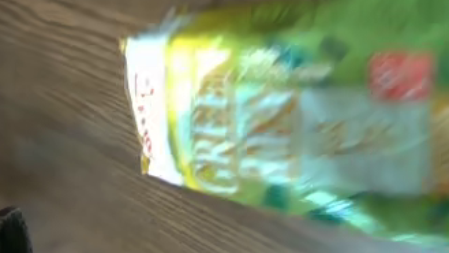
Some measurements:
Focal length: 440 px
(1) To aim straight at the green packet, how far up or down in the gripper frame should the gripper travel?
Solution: 0.007 m up
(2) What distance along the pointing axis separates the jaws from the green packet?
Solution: 0.043 m
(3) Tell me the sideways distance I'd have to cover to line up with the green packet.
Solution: 0.038 m to the right
